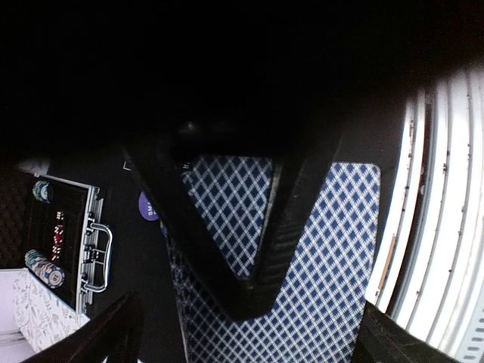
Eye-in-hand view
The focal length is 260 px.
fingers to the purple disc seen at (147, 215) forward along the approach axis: 0.205 m
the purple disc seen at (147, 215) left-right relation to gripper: Left
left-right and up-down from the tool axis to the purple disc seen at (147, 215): 0.122 m to the left, 0.093 m down
